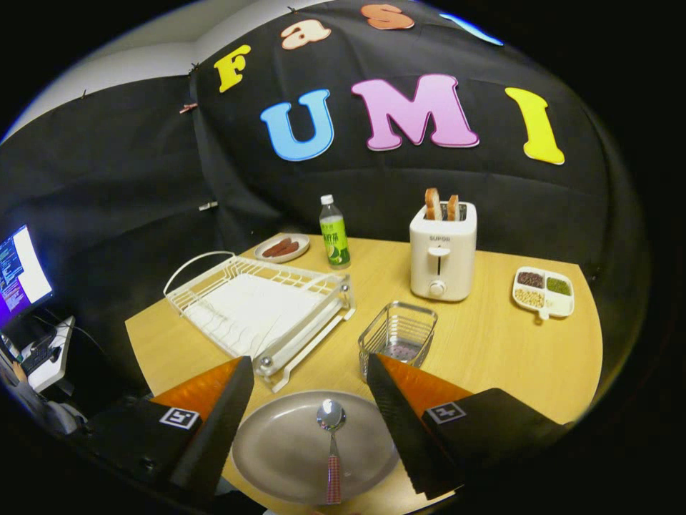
Is pixel (482, 289) nearer to the camera than the wooden table at pixel (491, 350), or the other way round? Answer: the wooden table at pixel (491, 350)
Find the real distance, not the image one, between the black cloth wall at pixel (133, 179) and the wooden table at pixel (491, 350). Answer: 129.5 cm
need distance pixel (482, 289) to pixel (394, 243) Answer: 34.9 cm
How far is pixel (174, 151) located from pixel (426, 198)? Answer: 110.2 cm
